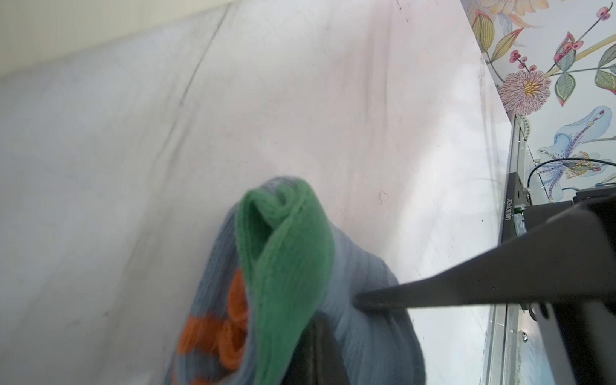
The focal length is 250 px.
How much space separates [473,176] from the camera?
0.30 metres

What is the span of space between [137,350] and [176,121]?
74 mm

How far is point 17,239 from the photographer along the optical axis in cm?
7.0

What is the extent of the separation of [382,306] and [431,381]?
0.12m

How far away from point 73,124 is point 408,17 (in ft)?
1.00

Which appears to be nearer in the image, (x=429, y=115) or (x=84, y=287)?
(x=84, y=287)

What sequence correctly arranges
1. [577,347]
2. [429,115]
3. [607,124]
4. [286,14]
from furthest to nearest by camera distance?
1. [607,124]
2. [429,115]
3. [286,14]
4. [577,347]

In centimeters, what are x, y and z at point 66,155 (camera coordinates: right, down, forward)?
(-7.3, -1.1, 7.8)

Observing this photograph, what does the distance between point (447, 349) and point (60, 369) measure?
8.69 inches

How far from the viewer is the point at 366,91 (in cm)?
18.8

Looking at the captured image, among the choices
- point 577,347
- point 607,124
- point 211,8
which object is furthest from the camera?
point 607,124

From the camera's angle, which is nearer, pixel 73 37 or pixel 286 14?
pixel 73 37

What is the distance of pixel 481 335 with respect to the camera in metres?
0.23

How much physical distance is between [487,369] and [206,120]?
0.969ft

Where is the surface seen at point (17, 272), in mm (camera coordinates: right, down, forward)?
(-76, 20, 69)

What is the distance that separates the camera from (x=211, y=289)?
3.59 inches

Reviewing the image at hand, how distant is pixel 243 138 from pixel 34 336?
86 millimetres

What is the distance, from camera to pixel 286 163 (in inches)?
5.08

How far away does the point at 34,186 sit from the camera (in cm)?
7.3

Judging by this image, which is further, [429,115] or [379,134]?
[429,115]

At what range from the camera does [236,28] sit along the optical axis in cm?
12.5

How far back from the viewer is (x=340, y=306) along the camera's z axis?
96 millimetres

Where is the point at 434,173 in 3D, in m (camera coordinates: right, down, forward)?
(0.119, -0.017, 0.234)
